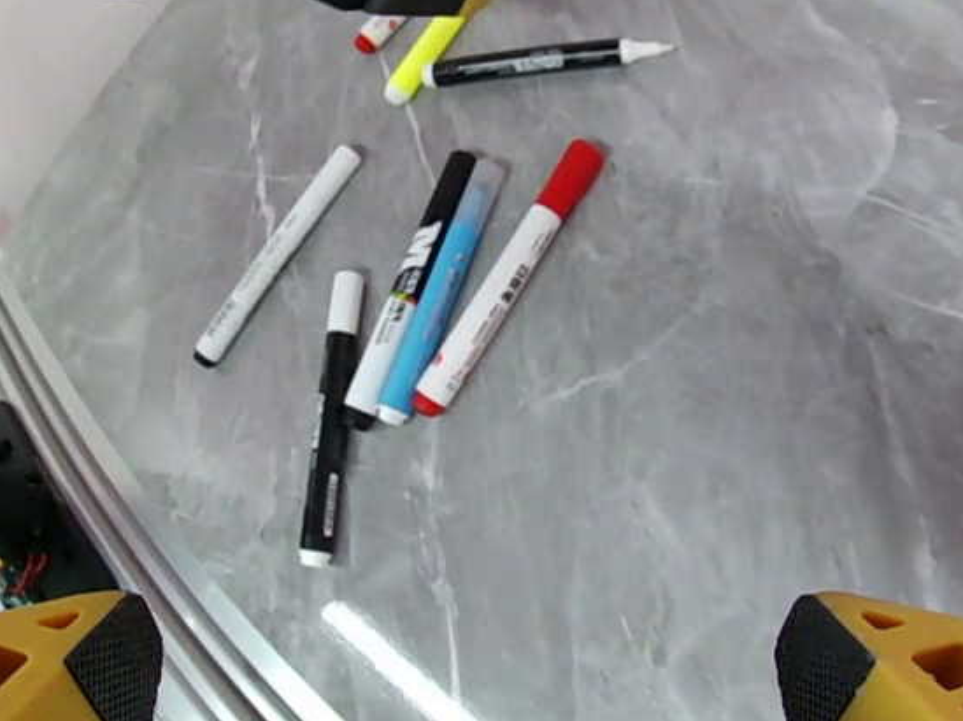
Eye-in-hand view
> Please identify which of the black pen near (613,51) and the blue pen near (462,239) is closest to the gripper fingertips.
That's the blue pen.
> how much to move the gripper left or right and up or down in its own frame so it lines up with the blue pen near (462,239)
It's 0.3 cm left and 5.9 cm down in the gripper's frame.
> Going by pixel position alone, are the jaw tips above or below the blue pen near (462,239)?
The jaw tips appear below the blue pen near (462,239) in the photo.
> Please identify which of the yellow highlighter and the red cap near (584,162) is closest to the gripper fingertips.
That's the red cap.
